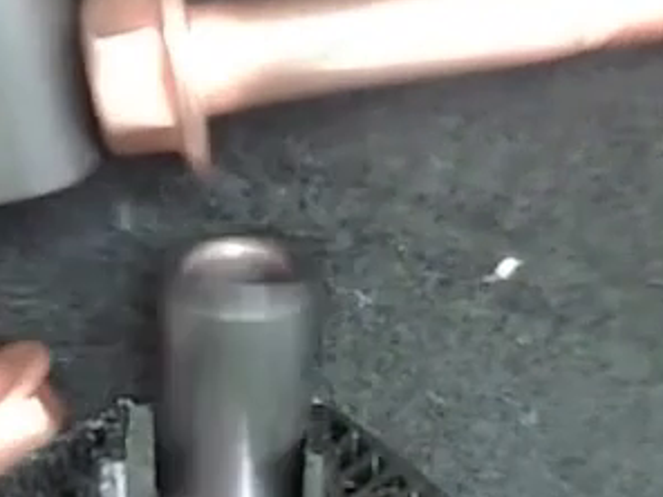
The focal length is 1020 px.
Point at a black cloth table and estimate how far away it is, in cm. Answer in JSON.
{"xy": [641, 430], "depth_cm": 13.4}
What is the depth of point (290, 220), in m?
0.122
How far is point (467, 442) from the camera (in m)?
0.137
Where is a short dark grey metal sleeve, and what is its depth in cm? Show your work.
Pixel: (234, 363)
Edge pixels: (160, 398), (312, 400)
Span in the image = sqrt((312 - 160)**2 + (400 - 398)**2) = 152 px
Real span ~ 1.8 cm
Distance from the camera = focal length * real span / span in the image = 1020 * 1.8 / 152 = 12.1 cm
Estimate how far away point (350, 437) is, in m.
0.121
